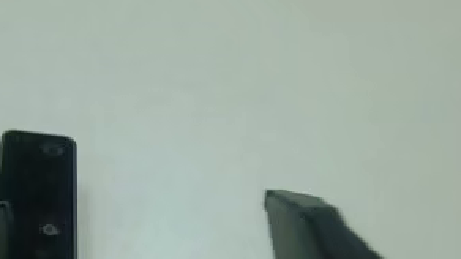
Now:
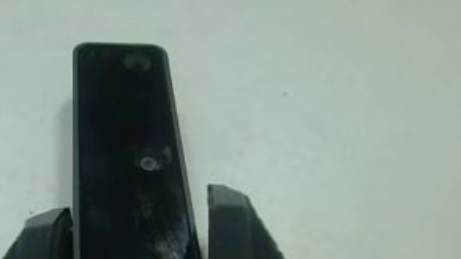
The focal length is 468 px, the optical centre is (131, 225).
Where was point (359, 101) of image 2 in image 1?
[225, 189]
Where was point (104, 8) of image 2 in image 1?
[32, 99]
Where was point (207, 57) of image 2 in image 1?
[112, 146]
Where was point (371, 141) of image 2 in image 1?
[232, 220]
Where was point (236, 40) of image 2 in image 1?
[136, 134]
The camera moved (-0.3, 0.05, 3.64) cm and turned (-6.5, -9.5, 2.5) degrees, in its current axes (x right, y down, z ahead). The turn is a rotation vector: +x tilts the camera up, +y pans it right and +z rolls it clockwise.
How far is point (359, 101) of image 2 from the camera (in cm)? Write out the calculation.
In image 1: (225, 189)
Lens distortion: small
With the camera's turn undone = (225, 189) rotated by (6.5, 9.5, -2.5) degrees = (309, 125)
Shift in x = 309 - 359 = -50 px
Pixels from centre = 309 - 131 = 178 px
Depth = (focal length · move right - pixels from centre · move ahead) / shift = (468 · (-0.3) - 178 · 3.64) / (-50) = (-140.4 - 647.92) / (-50) = -788.32 / (-50) = 15.8 cm
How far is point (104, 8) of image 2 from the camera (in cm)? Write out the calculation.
In image 1: (32, 99)
Lens distortion: small
With the camera's turn undone = (32, 99) rotated by (6.5, 9.5, -2.5) degrees = (102, 46)
Shift in y = 46 - 8 = 38 px
Pixels from centre = 46 - 225 = -179 px
Depth = (focal length · move down - pixels from centre · move ahead) / shift = (468 · 0.05 - (-179) · 3.64) / 38 = (23.4 - (-651.56)) / 38 = 674.96 / 38 = 17.8 cm
